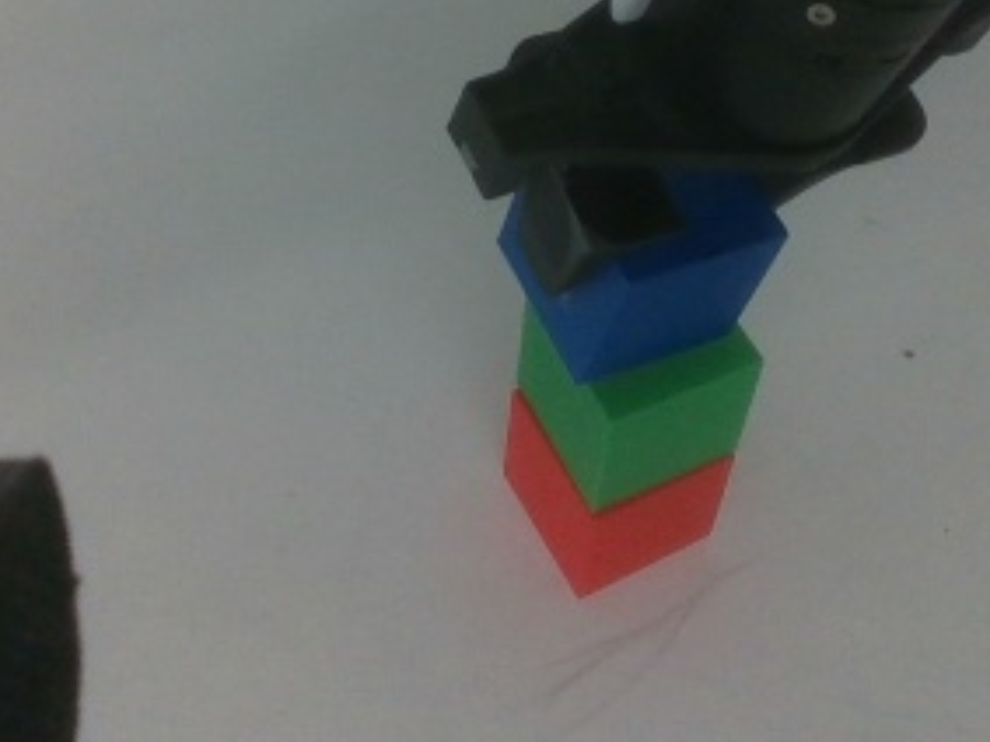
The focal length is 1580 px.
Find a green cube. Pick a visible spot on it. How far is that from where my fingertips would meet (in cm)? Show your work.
Where the fingertips would meet: pixel (569, 563), depth ≈ 11.9 cm
Green cube: pixel (645, 425), depth ≈ 43.3 cm
Forward = object depth − fingertip depth = 43.3 − 11.9 = 31.4 cm
Right of the fingertips ≈ 3.1 cm
Down from the fingertips ≈ 4.4 cm
Total distance = √(forward² + right² + down²) = √(31.4² + 3.1² + 4.4²) = 31.9 cm
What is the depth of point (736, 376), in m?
0.439
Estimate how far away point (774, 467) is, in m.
0.547
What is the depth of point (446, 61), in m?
0.679
